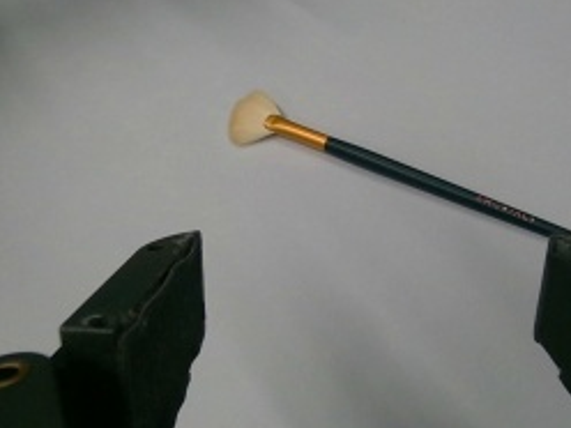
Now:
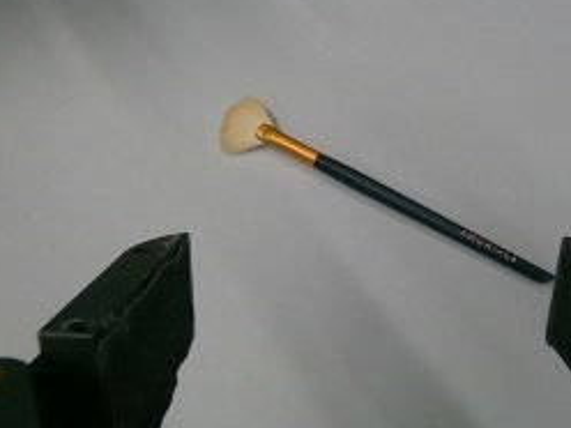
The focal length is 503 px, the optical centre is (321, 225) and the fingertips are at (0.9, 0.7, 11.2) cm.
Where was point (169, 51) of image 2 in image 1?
[173, 56]
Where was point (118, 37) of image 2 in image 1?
[123, 46]
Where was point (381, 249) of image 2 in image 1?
[397, 222]
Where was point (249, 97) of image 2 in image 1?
[256, 91]
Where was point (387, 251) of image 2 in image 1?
[404, 224]
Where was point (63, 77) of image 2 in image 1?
[70, 83]
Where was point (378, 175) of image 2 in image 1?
[389, 152]
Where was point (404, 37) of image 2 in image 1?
[402, 33]
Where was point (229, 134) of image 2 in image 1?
[237, 127]
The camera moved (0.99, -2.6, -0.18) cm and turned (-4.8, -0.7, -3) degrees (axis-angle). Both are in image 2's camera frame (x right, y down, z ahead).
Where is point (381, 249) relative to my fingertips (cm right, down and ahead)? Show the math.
Match in image 1: (397, 222)
Lens distortion: small
Corrected for the turn = (397, 222) rotated by (4.8, 0.7, 3) degrees = (405, 184)
Parallax in y = 184 - 249 = -65 px
Pixels from centre = 184 - 225 = -41 px
Depth = (focal length × move down - pixels from centre × move ahead) / parallax = (503 × (-2.6) - (-41) × (-0.18)) / (-65) = (-1307.8 - 7.38) / (-65) = -1315.18 / (-65) = 20.2 cm
Right of the camera = (x - centre x) × depth / focal length = (381 - 321) × 20.2 / 503 = 2.4 cm
Down from the camera = (y - centre y) × depth / focal length = (249 - 225) × 20.2 / 503 = 1.0 cm
From the fingertips = (right, down, depth) - fingertips = (2.4, 1.0, 20.2) - (0.9, 0.7, 11.2) = (1.5, 0.3, 9.0) cm
Between the fingers? no
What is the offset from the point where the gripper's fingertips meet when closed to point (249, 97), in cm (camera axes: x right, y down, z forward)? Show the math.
Match in image 1: (256, 91)
Lens distortion: small
Corrected for the turn = (256, 91) rotated by (4.8, 0.7, 3) degrees = (269, 42)
Parallax in y = 42 - 97 = -55 px
Pixels from centre = 42 - 225 = -183 px
Depth = (focal length × move down - pixels from centre × move ahead) / parallax = (503 × (-2.6) - (-183) × (-0.18)) / (-55) = (-1307.8 - 32.94) / (-55) = -1340.74 / (-55) = 24.4 cm
Right of the camera = (x - centre x) × depth / focal length = (249 - 321) × 24.4 / 503 = -3.5 cm
Down from the camera = (y - centre y) × depth / focal length = (97 - 225) × 24.4 / 503 = -6.2 cm
From the fingertips = (right, down, depth) - fingertips = (-3.5, -6.2, 24.4) - (0.9, 0.7, 11.2) = (-4.4, -6.9, 13.2) cm
Between the fingers? no
